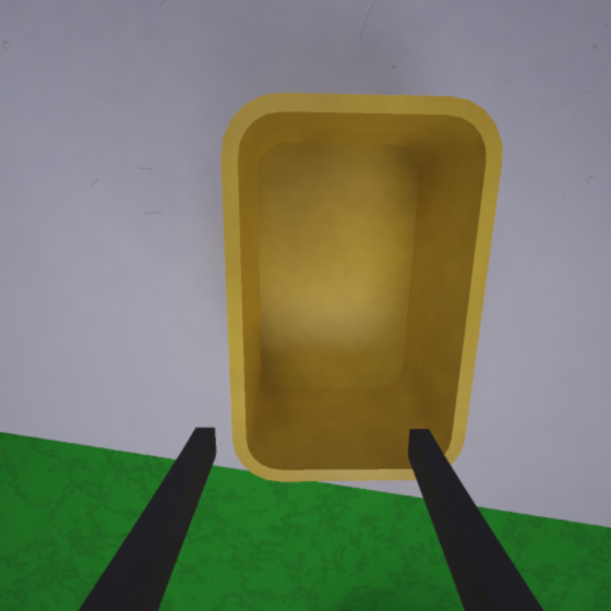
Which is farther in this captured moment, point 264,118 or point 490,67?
point 490,67

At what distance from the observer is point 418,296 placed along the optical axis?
237 mm

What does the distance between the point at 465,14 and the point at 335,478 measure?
256 mm

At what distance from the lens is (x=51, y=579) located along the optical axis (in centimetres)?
130.3

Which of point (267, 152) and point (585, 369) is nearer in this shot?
point (267, 152)

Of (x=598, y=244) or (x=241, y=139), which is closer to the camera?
(x=241, y=139)

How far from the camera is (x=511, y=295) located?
0.261 meters

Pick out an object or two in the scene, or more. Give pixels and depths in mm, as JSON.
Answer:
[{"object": "bin", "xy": [354, 277], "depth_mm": 252}]

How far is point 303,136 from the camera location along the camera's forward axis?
0.678ft

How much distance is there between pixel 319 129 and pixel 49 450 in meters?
1.357

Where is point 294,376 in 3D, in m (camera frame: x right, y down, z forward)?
(-0.008, 0.049, 0.269)

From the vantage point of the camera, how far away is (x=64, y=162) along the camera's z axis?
0.232 metres

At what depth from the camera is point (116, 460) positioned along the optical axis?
119.3 cm

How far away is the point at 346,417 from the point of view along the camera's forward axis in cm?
23.4

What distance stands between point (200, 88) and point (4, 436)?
134.9 cm

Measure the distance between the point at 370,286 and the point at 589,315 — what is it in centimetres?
15.2

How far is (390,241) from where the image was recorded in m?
0.247

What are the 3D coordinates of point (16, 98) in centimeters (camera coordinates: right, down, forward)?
(-16.3, -11.7, 22.3)
